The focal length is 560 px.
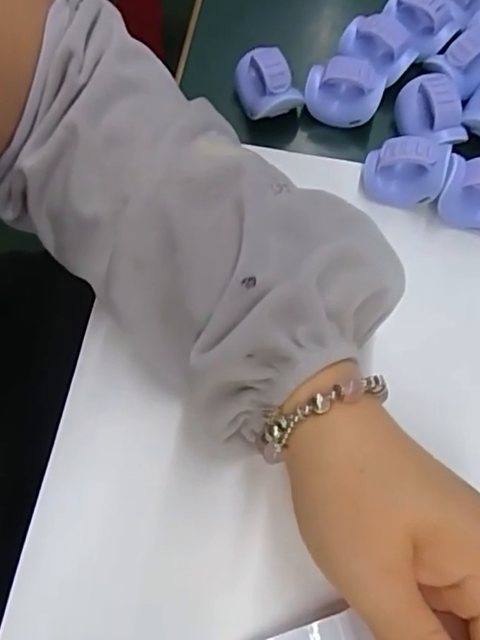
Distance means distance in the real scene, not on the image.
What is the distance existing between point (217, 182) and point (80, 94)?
73 millimetres

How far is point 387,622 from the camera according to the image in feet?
0.585

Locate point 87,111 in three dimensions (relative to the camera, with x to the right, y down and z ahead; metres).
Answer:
(-0.065, -0.088, 0.235)

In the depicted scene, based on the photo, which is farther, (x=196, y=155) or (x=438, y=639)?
(x=196, y=155)

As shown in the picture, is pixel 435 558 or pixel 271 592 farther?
pixel 271 592

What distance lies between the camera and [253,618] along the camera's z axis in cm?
23.5

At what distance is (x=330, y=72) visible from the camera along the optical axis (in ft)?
0.994

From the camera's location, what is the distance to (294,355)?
210 mm

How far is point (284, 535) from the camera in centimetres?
24.5

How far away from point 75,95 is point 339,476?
18.7 centimetres

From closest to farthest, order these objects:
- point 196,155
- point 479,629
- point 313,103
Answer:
1. point 479,629
2. point 196,155
3. point 313,103

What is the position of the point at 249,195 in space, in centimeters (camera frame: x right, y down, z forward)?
(0.3, -4.9, 22.1)

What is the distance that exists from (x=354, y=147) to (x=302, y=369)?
0.168 meters

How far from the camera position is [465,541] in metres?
0.179

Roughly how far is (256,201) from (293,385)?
7.4cm

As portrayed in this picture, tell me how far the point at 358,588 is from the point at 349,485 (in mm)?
33

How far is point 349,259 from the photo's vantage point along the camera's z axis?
0.718 ft

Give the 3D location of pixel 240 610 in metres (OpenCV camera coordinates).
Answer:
(0.000, 0.127, 0.237)

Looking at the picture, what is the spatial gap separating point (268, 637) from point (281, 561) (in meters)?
0.031

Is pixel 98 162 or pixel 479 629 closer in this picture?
pixel 479 629

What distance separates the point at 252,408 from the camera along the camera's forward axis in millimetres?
219

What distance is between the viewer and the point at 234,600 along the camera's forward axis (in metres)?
0.240

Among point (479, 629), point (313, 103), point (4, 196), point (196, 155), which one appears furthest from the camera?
point (313, 103)
